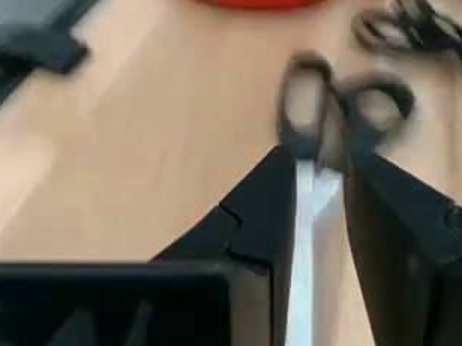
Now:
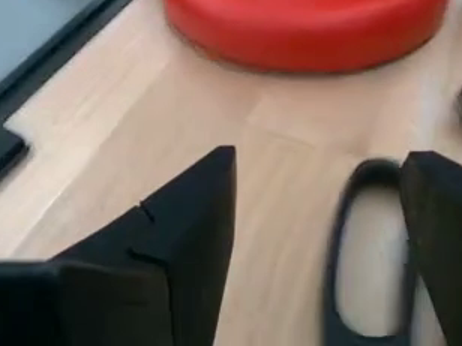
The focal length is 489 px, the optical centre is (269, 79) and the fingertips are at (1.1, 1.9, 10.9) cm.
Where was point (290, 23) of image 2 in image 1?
out of view
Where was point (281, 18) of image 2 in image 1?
out of view
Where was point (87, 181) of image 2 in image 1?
[130, 71]
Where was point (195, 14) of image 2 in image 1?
out of view
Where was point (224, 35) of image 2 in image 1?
out of view
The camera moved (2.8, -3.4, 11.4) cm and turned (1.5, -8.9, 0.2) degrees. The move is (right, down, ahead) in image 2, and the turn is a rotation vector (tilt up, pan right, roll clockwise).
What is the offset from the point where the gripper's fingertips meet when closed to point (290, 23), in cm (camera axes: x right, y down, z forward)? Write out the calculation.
Same point in image 1: out of view, so can't triangulate
Depth by eye ≈ 19.5 cm
Right of the camera = (x − centre x) × depth / focal length = (290 − 269) × 19.5 / 489 = 0.8 cm
Down from the camera = (y − centre y) × depth / focal length = (23 − 79) × 19.5 / 489 = -2.2 cm
From the fingertips = (right, down, depth) − fingertips = (0.8, -2.2, 19.5) − (1.1, 1.9, 10.9) = (-0.3, -4.1, 8.6) cm
If I closed now, would that point be between the fingertips? no
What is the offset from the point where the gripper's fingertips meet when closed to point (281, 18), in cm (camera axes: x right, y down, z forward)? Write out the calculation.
Same point in image 1: out of view, so can't triangulate
Depth by eye ≈ 19.6 cm
Right of the camera = (x − centre x) × depth / focal length = (281 − 269) × 19.6 / 489 = 0.5 cm
Down from the camera = (y − centre y) × depth / focal length = (18 − 79) × 19.6 / 489 = -2.4 cm
From the fingertips = (right, down, depth) − fingertips = (0.5, -2.4, 19.6) − (1.1, 1.9, 10.9) = (-0.6, -4.3, 8.7) cm
If I closed now, would that point be between the fingertips? no
